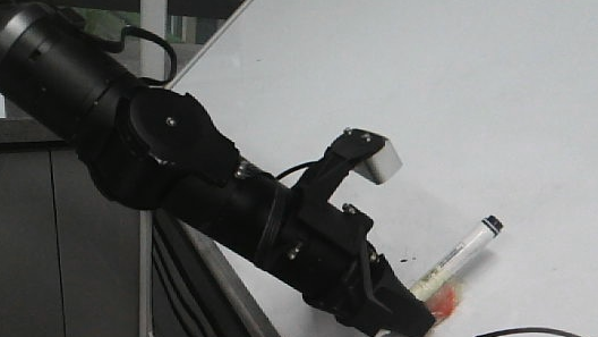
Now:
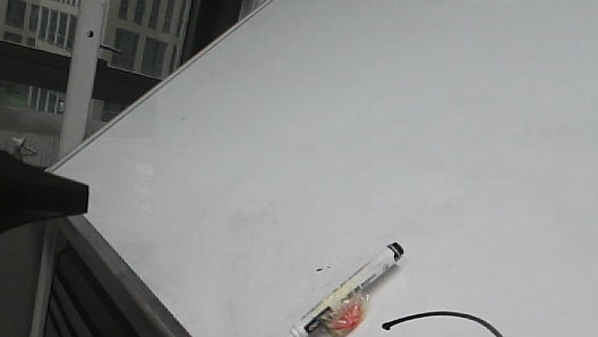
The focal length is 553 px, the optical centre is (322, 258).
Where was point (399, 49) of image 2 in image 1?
out of view
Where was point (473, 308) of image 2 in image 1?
[583, 327]
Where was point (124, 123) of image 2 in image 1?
[201, 66]
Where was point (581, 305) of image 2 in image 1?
out of view
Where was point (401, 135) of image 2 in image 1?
[501, 85]
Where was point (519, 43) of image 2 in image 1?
out of view
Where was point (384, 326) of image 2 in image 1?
out of view
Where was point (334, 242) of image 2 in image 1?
[421, 226]
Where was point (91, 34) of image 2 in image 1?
out of view
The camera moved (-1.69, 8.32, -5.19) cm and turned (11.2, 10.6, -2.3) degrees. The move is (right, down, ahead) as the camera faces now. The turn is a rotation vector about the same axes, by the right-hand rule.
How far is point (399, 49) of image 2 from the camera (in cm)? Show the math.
Match in image 1: out of view, so can't triangulate
Estimated depth ≈ 70.7 cm
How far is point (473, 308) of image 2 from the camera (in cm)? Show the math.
Match in image 1: (583, 327)
Lens distortion: small
Without the rotation = (583, 327) rotated by (-11.2, -10.6, 2.3) degrees = (470, 441)
Parallax in y = 441 - 308 = 133 px
Pixels from centre = 441 - 258 = 183 px
Depth = (focal length × move down - pixels from centre × move ahead) / parallax = (553 × 8.32 - 183 × (-5.19)) / 133 = (4600.96 - (-949.77)) / 133 = 5550.73 / 133 = 41.7 cm
